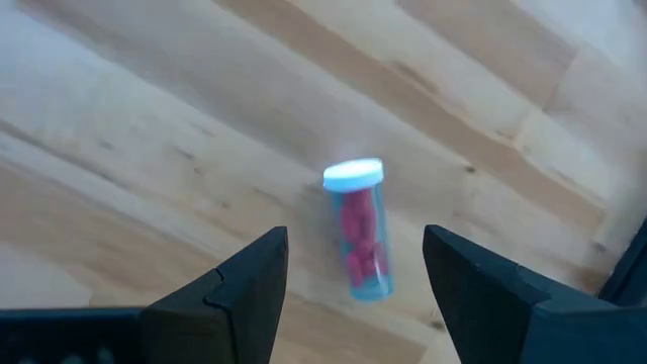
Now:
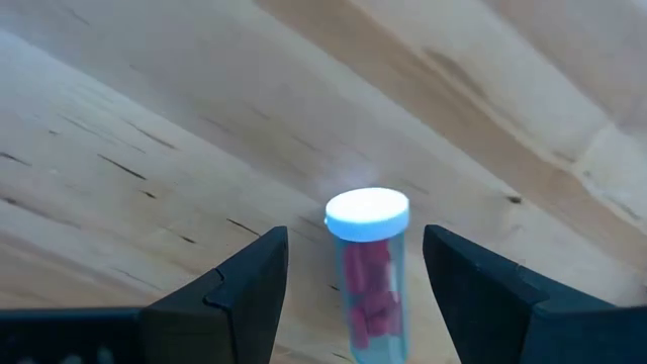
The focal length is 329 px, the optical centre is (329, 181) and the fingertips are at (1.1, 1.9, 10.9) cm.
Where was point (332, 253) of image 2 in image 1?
[330, 213]
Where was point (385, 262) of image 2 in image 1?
[370, 213]
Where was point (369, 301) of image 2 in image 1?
[361, 245]
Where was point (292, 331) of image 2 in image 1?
[303, 279]
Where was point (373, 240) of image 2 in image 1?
[358, 188]
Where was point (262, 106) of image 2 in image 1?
[273, 103]
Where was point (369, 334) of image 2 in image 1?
[363, 274]
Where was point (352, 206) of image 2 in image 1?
[341, 169]
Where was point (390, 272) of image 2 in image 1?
[375, 221]
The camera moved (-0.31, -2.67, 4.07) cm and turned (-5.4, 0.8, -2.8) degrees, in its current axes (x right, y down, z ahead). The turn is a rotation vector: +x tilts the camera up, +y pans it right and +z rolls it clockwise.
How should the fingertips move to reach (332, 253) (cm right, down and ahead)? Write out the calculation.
Same point in image 1: (330, 213)
Lens distortion: small
Corrected for the turn = (330, 213) rotated by (5.4, -0.8, 2.8) degrees = (325, 182)
Parallax in y = 182 - 253 = -71 px
Pixels from centre = 182 - 181 = 1 px
Depth = (focal length * move down - pixels from centre * move ahead) / parallax = (329 * (-2.67) - 1 * 4.07) / (-71) = (-878.43 - 4.07) / (-71) = -882.5 / (-71) = 12.4 cm
Right of the camera = (x - centre x) * depth / focal length = (332 - 329) * 12.4 / 329 = 0.1 cm
Down from the camera = (y - centre y) * depth / focal length = (253 - 181) * 12.4 / 329 = 2.7 cm
Offset = (right, down, depth) - fingertips = (0.1, 2.7, 12.4) - (1.1, 1.9, 10.9) = (-1.0, 0.8, 1.5) cm
Is that point where the fingertips would close? maybe
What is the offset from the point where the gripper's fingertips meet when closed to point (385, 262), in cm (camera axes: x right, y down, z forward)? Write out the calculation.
Same point in image 1: (370, 213)
Lens distortion: small
Corrected for the turn = (370, 213) rotated by (5.4, -0.8, 2.8) degrees = (364, 184)
Parallax in y = 184 - 262 = -78 px
Pixels from centre = 184 - 181 = 3 px
Depth = (focal length * move down - pixels from centre * move ahead) / parallax = (329 * (-2.67) - 3 * 4.07) / (-78) = (-878.43 - 12.21) / (-78) = -890.64 / (-78) = 11.4 cm
Right of the camera = (x - centre x) * depth / focal length = (385 - 329) * 11.4 / 329 = 1.9 cm
Down from the camera = (y - centre y) * depth / focal length = (262 - 181) * 11.4 / 329 = 2.8 cm
Offset = (right, down, depth) - fingertips = (1.9, 2.8, 11.4) - (1.1, 1.9, 10.9) = (0.8, 0.9, 0.5) cm
Is that point where the fingertips would close? maybe
